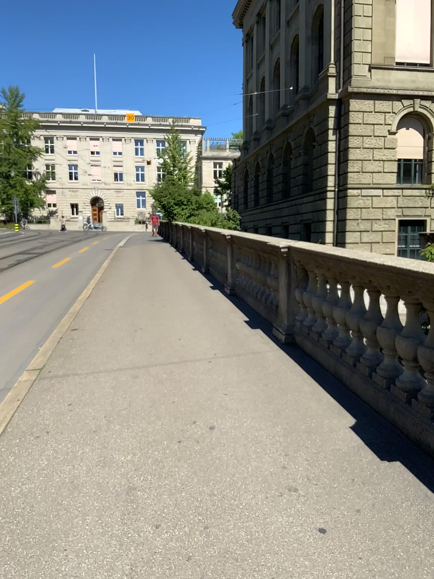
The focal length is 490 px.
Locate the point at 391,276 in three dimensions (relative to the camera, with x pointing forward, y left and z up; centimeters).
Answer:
(302, -108, 7)

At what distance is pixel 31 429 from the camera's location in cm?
327

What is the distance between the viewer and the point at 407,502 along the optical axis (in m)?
2.33

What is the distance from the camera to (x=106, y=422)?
11.0 ft

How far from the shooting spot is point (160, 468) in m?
2.73

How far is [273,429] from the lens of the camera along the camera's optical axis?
10.3ft

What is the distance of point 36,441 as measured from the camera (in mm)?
3113

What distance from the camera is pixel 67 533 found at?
86.8 inches

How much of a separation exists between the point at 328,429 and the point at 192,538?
4.20 ft

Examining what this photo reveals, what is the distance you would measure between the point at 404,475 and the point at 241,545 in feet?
3.29

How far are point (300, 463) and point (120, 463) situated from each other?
1.03 meters

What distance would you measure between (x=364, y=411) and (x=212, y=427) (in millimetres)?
1055

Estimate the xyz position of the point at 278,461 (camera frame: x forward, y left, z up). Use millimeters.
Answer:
(2744, -339, -979)

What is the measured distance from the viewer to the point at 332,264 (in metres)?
3.95

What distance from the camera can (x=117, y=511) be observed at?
235 cm

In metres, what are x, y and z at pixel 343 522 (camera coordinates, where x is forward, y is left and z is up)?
(2.20, -0.57, -1.06)
